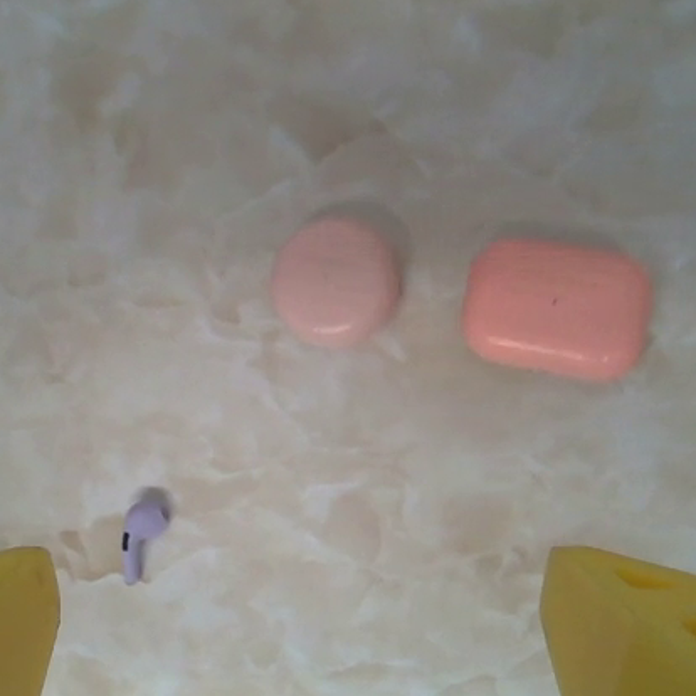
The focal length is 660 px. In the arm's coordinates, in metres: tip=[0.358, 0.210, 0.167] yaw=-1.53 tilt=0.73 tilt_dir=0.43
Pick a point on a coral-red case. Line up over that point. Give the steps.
Coral-red case: at (557, 306)
Where the gripper would land: (433, 513)
Offset right in the image ~ 0.046 m
Offset up in the image ~ 0.068 m
Image right, in the arm's axes = (cos(yaw), sin(yaw)) = (cos(-1.53), sin(-1.53)) = (0.041, -0.999)
Image up, in the arm's axes = (-sin(yaw), cos(yaw)) = (0.999, 0.041)
Move = offset right * image right + offset up * image up = 0.046 * (0.041, -0.999) + 0.068 * (0.999, 0.041) = (0.070, -0.043) m
Goal = tip + move = (0.358, 0.210) + (0.070, -0.043) = (0.428, 0.167) m
Length of the move = sqrt(0.070**2 + (-0.043)**2) = 0.082 m
Lined up before the move (within 0.02 m)? 0.082 >= 0.02, so no
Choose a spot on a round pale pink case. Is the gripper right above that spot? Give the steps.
Round pale pink case: at (333, 279)
Where the gripper would land: (433, 513)
Offset right in the image ~ -0.030 m
Offset up in the image ~ 0.084 m
Image right, in the arm's axes = (cos(yaw), sin(yaw)) = (cos(-1.53), sin(-1.53)) = (0.041, -0.999)
Image up, in the arm's axes = (-sin(yaw), cos(yaw)) = (0.999, 0.041)
Move = offset right * image right + offset up * image up = -0.030 * (0.041, -0.999) + 0.084 * (0.999, 0.041) = (0.083, 0.033) m
Goal = tip + move = (0.358, 0.210) + (0.083, 0.033) = (0.441, 0.243) m
Length of the move = sqrt(0.083**2 + 0.033**2) = 0.089 m
Lined up (within 0.02 m)? 0.089 >= 0.02, so no
